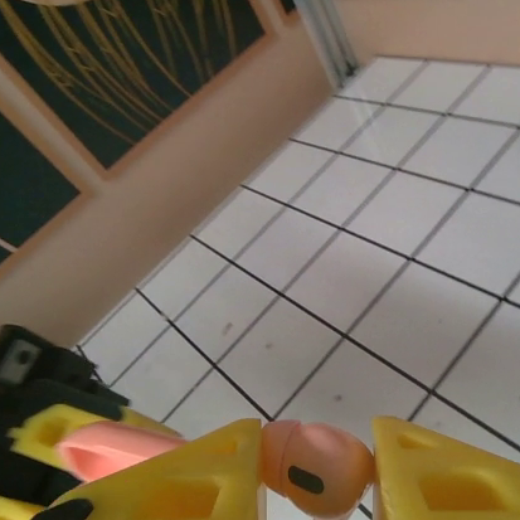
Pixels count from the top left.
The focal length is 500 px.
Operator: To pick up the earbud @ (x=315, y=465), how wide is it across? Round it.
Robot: 0.02 meters
